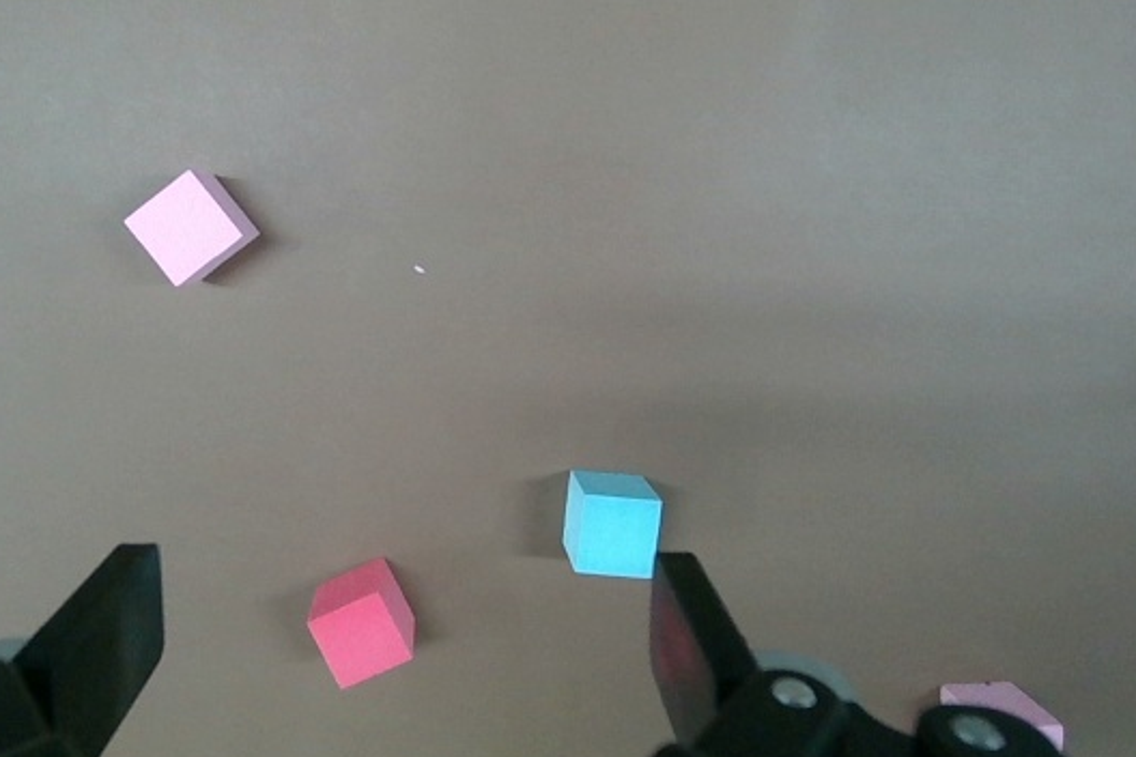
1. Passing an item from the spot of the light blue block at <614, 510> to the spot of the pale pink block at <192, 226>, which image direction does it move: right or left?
left
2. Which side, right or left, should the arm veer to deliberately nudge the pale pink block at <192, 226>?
left
